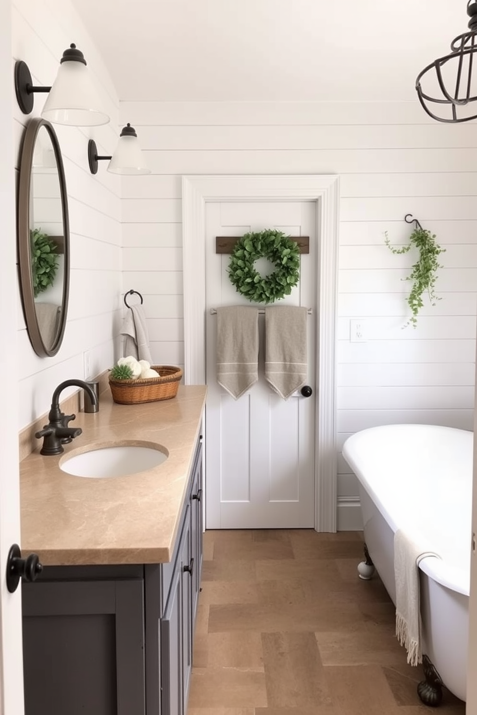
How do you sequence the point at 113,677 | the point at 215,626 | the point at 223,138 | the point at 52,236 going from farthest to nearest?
the point at 223,138
the point at 215,626
the point at 52,236
the point at 113,677

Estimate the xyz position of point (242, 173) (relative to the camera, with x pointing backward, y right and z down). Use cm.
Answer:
(-358, 2, -107)

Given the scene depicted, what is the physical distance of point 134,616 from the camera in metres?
1.27

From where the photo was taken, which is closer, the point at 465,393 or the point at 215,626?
the point at 215,626

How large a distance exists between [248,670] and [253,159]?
8.66 feet

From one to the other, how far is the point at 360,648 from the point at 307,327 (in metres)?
1.78

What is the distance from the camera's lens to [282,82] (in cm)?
326

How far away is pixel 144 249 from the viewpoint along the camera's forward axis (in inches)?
142

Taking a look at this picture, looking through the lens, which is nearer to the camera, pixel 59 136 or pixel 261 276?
pixel 59 136

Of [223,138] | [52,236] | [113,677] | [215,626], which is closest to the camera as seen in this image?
[113,677]

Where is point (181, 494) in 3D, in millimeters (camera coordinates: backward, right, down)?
(-1550, -143, 344)

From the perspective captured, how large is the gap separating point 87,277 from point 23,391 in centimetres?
96

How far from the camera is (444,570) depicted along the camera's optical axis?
197 centimetres

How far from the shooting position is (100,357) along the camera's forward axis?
9.84 ft

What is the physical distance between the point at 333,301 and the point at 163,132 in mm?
1382

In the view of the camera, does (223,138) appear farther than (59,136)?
Yes

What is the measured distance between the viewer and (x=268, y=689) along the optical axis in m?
2.28

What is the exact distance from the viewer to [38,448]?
2.00 metres

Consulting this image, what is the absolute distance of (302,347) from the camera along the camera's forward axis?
3.57 metres

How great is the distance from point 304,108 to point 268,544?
2525 millimetres

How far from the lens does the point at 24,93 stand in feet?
6.06

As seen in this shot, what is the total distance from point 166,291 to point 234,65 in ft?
4.17

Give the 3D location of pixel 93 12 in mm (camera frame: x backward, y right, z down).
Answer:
(-2479, -581, -1384)
